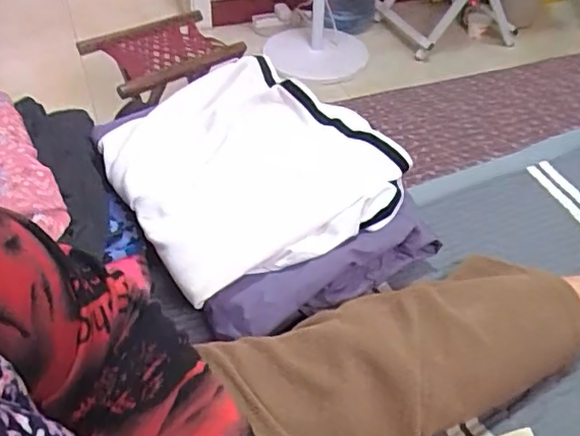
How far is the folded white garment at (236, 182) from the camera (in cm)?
71.1
